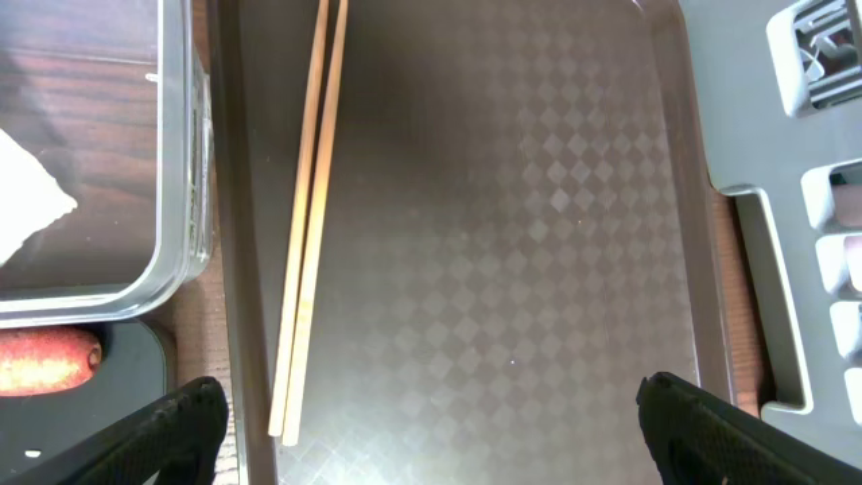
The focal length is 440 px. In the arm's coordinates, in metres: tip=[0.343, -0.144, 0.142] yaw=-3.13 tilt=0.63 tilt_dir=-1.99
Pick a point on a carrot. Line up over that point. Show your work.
Carrot: at (49, 364)
Going straight down, the gripper lands at: (351, 333)
Error right in the image ≈ -0.124 m
Error up in the image ≈ -0.009 m
Image right, in the arm's axes = (cos(yaw), sin(yaw)) = (cos(-3.13), sin(-3.13)) = (-1.000, -0.012)
Image up, in the arm's axes = (-sin(yaw), cos(yaw)) = (0.012, -1.000)
Move = error right × image right + error up × image up = -0.124 × (-1.000, -0.012) + (-0.009) × (0.012, -1.000) = (0.124, 0.010) m
New position = tip + move = (0.343, -0.144) + (0.124, 0.010) = (0.467, -0.134) m
Distance to move = √(0.124² + 0.010²) = 0.124 m
Lined up before the move (within 0.02 m)? 0.124 ≥ 0.02, so no
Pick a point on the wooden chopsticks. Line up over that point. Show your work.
Wooden chopsticks: at (315, 214)
Going straight down, the gripper lands at: (351, 333)
Error right in the image ≈ -0.020 m
Error up in the image ≈ 0.062 m
Image right, in the arm's axes = (cos(yaw), sin(yaw)) = (cos(-3.13), sin(-3.13)) = (-1.000, -0.012)
Image up, in the arm's axes = (-sin(yaw), cos(yaw)) = (0.012, -1.000)
Move = error right × image right + error up × image up = -0.020 × (-1.000, -0.012) + 0.062 × (0.012, -1.000) = (0.021, -0.062) m
New position = tip + move = (0.343, -0.144) + (0.021, -0.062) = (0.364, -0.206) m
Distance to move = √(0.021² + (-0.062)²) = 0.065 m
Lined up before the move (within 0.02 m)? 0.065 ≥ 0.02, so no
